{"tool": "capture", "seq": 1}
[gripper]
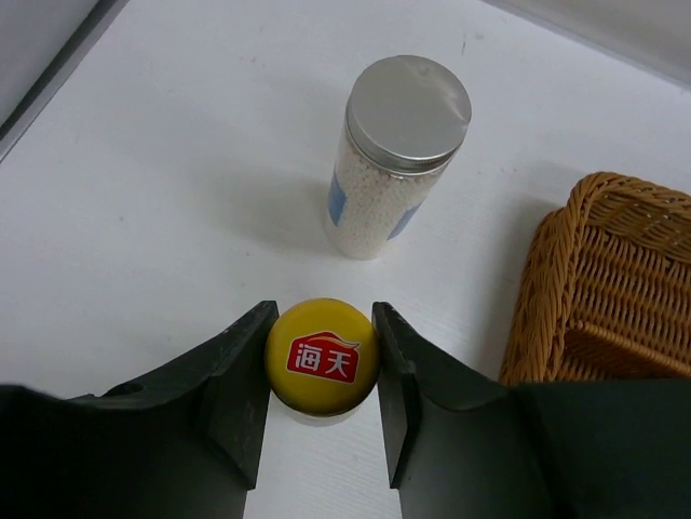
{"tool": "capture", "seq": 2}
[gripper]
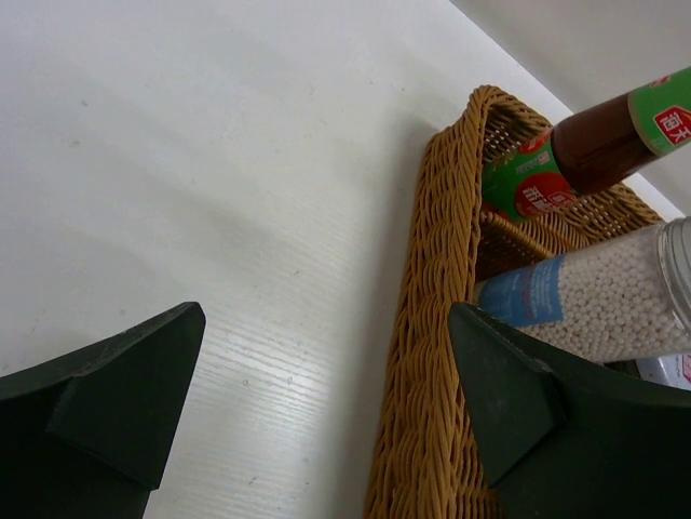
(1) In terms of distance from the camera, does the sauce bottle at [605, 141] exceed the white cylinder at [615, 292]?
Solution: Yes.
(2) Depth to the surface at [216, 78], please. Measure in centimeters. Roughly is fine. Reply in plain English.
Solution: The distance from the camera to the surface at [216, 78] is 26 cm.
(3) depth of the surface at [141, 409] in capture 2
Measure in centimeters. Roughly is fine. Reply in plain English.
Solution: The distance from the camera to the surface at [141, 409] in capture 2 is 11 cm.
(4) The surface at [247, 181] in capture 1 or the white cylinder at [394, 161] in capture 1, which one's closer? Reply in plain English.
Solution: Comparing the white cylinder at [394, 161] in capture 1 with the surface at [247, 181] in capture 1, the nearer to the camera is the white cylinder at [394, 161] in capture 1.
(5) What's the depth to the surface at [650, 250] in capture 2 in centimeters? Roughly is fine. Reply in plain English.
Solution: As far as I can tell, the surface at [650, 250] in capture 2 is 18 cm from the camera.
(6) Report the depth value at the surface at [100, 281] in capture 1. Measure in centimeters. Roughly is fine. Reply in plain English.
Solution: Looking through the camera, the surface at [100, 281] in capture 1 is about 30 cm away.
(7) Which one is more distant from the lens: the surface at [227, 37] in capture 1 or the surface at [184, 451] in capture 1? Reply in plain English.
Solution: Of the surface at [227, 37] in capture 1 and the surface at [184, 451] in capture 1, the one farther from the camera is the surface at [227, 37] in capture 1.
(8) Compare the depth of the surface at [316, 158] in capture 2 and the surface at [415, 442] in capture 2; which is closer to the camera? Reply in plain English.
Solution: Between the surface at [316, 158] in capture 2 and the surface at [415, 442] in capture 2, the one more in the foreground is the surface at [415, 442] in capture 2.
